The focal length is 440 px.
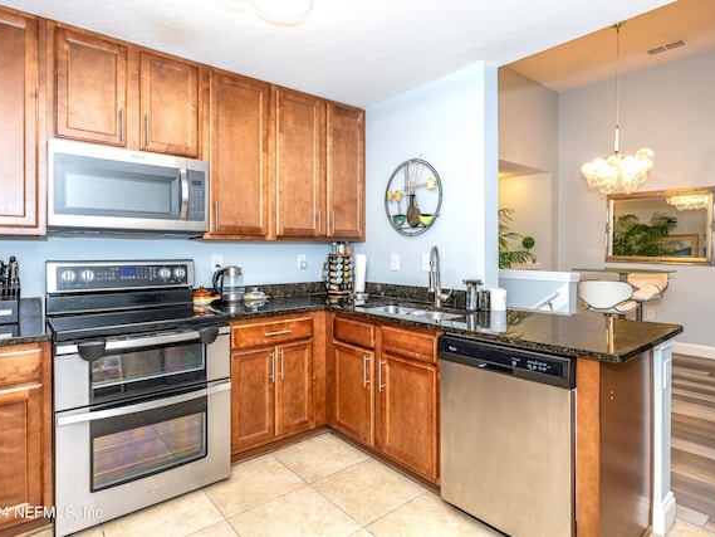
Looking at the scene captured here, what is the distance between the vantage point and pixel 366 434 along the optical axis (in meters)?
2.68

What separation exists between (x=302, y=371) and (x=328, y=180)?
1452mm

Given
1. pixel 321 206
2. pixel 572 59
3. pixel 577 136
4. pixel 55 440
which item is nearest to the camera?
pixel 55 440

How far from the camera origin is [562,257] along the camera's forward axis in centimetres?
609

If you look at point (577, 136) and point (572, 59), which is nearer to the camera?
point (572, 59)

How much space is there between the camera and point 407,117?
322 centimetres

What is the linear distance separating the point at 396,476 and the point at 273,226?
179 centimetres

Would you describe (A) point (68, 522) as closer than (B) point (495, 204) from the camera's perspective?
Yes

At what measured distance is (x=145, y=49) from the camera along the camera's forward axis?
254 cm

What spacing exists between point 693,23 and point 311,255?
4313 millimetres

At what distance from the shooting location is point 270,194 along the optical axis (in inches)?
122

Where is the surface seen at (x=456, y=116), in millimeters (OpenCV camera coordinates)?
(654, -999, 2869)

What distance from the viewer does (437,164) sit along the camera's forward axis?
299 centimetres

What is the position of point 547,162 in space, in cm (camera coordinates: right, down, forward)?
(256, -143, 587)

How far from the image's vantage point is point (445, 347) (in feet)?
6.90

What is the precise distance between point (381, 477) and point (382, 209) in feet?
6.24

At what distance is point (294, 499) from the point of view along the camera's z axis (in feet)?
7.46

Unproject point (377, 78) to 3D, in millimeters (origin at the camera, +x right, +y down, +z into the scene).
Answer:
(137, -1277, 2947)

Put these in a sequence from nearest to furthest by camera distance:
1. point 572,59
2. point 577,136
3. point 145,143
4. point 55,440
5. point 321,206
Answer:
point 55,440 → point 145,143 → point 321,206 → point 572,59 → point 577,136

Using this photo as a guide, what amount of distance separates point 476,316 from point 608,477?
1.02 meters

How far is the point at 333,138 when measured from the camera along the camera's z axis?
341 cm

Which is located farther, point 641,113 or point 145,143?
point 641,113

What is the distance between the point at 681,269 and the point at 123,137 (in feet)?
19.0
